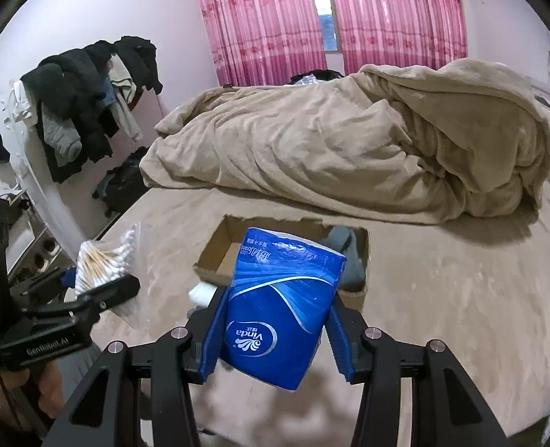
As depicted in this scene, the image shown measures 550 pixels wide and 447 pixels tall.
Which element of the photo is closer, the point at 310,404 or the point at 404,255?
the point at 310,404

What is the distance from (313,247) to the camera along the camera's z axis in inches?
4.10

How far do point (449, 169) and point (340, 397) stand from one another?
445mm

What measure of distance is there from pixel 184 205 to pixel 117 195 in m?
1.029

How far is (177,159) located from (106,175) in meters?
1.264

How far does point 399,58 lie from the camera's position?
1687 mm

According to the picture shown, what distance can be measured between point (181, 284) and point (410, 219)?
1.547ft

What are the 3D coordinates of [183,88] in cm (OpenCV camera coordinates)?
(-99.0, -148.3, 199.8)

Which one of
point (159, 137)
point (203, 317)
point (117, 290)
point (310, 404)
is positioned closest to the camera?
point (203, 317)

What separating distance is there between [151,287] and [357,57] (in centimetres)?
271.2

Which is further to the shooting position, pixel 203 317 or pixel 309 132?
pixel 309 132

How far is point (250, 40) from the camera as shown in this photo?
2.007 m

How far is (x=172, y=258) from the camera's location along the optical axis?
17.15 inches

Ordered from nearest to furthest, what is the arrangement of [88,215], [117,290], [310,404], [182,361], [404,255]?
[182,361] → [117,290] → [310,404] → [404,255] → [88,215]

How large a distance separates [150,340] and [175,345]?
13.09 inches

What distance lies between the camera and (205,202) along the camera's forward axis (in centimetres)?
57.8

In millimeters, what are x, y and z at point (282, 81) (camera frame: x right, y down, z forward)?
(90, -1685, 2307)

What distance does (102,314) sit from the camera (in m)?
0.343

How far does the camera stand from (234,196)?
0.579 m

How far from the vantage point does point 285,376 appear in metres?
0.086

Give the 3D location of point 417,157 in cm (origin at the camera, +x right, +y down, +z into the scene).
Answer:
(28.6, -13.6, 37.5)

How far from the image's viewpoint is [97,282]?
140mm
